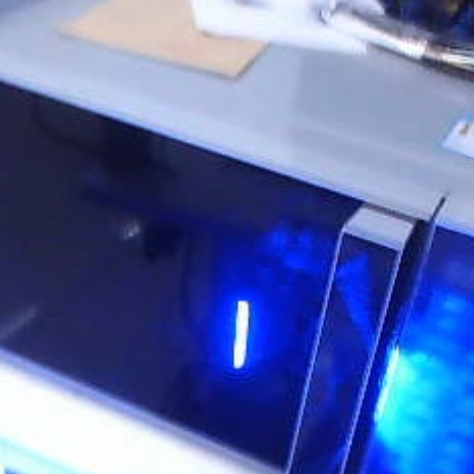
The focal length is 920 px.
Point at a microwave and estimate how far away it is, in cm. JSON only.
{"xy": [308, 259], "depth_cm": 58.3}
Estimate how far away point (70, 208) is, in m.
0.653
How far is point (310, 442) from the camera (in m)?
0.610
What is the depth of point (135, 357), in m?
0.693
